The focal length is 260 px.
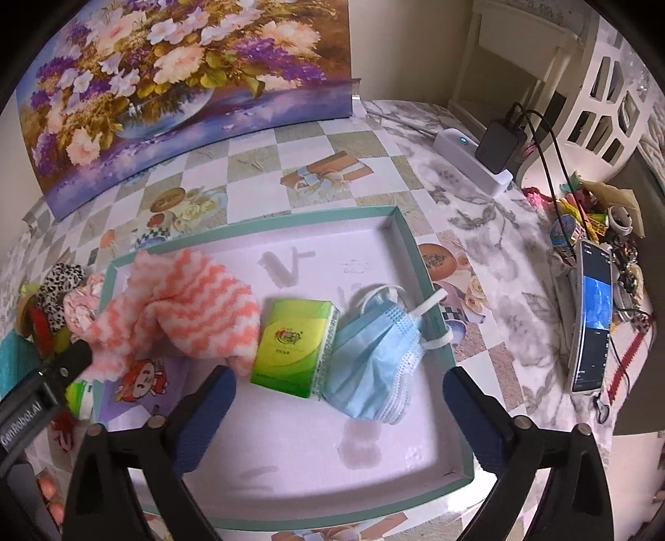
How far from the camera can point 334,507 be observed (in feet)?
0.453

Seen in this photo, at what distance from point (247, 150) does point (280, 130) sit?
0.061 meters

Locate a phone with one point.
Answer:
(592,316)

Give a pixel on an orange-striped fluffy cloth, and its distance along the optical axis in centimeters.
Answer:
[187, 316], 15.8 centimeters

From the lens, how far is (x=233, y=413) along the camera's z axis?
165 millimetres

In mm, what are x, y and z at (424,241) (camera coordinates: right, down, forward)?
(85, -50, 234)

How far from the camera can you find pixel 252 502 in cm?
13.7

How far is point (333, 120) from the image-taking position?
0.319 meters

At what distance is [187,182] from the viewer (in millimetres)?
264

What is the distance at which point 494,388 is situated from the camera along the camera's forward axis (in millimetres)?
178

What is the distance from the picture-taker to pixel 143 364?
15.1cm

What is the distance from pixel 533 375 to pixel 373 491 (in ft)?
0.587

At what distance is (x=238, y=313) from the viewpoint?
0.175 meters

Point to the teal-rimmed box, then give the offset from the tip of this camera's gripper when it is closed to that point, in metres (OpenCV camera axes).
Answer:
(410, 237), offset (0.059, -0.082, 0.073)

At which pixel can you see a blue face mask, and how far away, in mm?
[374,362], 162 mm

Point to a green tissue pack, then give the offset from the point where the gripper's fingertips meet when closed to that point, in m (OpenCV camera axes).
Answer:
(293, 348), offset (-0.028, -0.002, 0.027)

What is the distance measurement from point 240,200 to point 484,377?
294mm

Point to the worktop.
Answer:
[374,142]

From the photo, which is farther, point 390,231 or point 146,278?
point 390,231

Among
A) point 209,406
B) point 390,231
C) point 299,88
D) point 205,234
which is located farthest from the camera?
point 299,88

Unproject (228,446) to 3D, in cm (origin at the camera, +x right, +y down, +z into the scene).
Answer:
(-8.1, 11.5, 15.4)

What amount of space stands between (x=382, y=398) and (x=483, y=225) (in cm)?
22.1

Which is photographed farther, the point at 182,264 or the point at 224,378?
the point at 182,264
